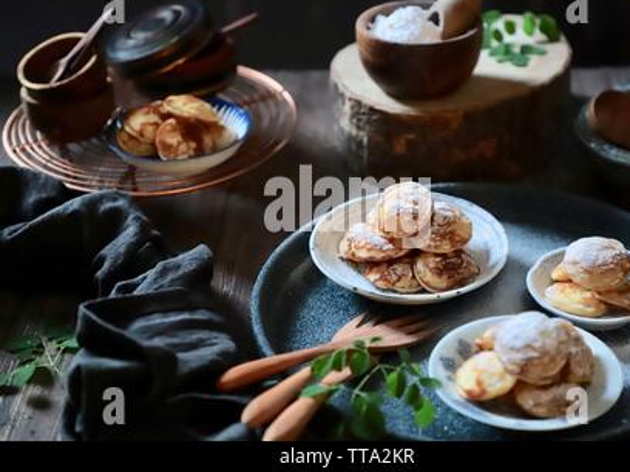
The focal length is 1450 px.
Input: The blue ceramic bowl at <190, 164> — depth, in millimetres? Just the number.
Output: 1151
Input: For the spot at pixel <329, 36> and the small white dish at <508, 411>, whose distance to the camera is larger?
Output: spot at pixel <329, 36>
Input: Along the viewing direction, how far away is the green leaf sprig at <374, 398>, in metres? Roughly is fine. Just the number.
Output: 0.92
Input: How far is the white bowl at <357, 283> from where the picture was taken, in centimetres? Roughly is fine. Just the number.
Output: 103
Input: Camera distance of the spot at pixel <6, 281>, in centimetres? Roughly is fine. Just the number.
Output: 110
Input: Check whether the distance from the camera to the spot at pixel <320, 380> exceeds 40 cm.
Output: Yes.
